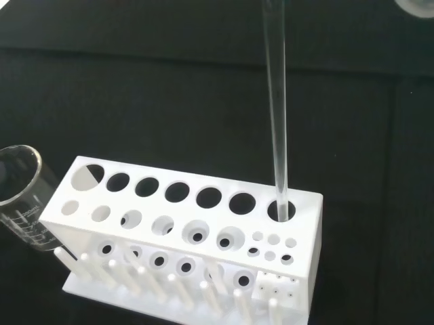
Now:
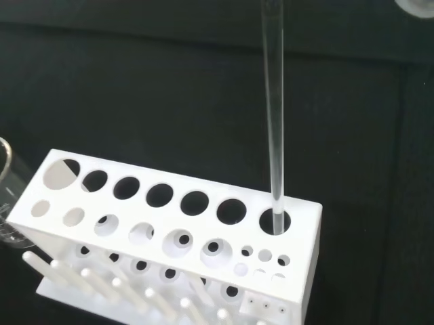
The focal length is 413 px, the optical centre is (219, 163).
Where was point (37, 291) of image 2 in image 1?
[63, 288]
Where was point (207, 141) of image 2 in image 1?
[214, 149]
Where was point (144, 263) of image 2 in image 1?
[162, 259]
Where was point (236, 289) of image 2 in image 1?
[247, 278]
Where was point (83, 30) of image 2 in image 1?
[96, 54]
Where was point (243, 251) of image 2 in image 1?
[254, 236]
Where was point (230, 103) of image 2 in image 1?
[234, 114]
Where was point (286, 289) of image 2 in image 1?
[294, 266]
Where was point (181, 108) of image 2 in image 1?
[189, 121]
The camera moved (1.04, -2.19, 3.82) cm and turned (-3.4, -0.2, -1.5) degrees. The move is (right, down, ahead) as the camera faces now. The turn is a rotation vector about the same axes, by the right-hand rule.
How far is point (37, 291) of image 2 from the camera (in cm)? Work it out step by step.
Match in image 1: (63, 288)
Lens distortion: small
With the camera's turn undone = (63, 288) rotated by (3.4, 0.2, 1.5) degrees = (64, 258)
Parallax in y = 258 - 291 = -33 px
Pixels from centre = 258 - 163 = 95 px
Depth = (focal length * move down - pixels from centre * move ahead) / parallax = (413 * (-2.19) - 95 * 3.82) / (-33) = (-904.47 - 362.9) / (-33) = -1267.37 / (-33) = 38.4 cm
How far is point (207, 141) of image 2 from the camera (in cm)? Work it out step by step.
Match in image 1: (214, 149)
Lens distortion: small
With the camera's turn undone = (214, 149) rotated by (3.4, 0.2, 1.5) degrees = (216, 124)
Parallax in y = 124 - 141 = -17 px
Pixels from centre = 124 - 163 = -39 px
Depth = (focal length * move down - pixels from centre * move ahead) / parallax = (413 * (-2.19) - (-39) * 3.82) / (-17) = (-904.47 - (-148.98)) / (-17) = -755.49 / (-17) = 44.4 cm
